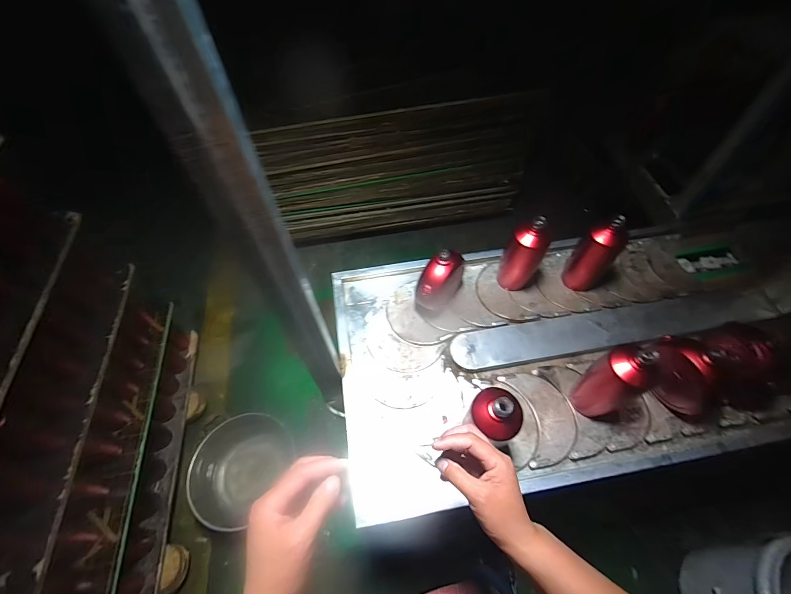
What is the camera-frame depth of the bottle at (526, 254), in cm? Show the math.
Edge pixels: (541, 216), (507, 290)
Actual size across the line of sight ~ 18.3 cm
Size in pixels = sqrt((541 - 507)**2 + (290 - 216)**2) = 81 px
Focal length ~ 350 px
Distance = focal length * actual size / size in pixels = 350 * 18.3 / 81 = 79.1 cm
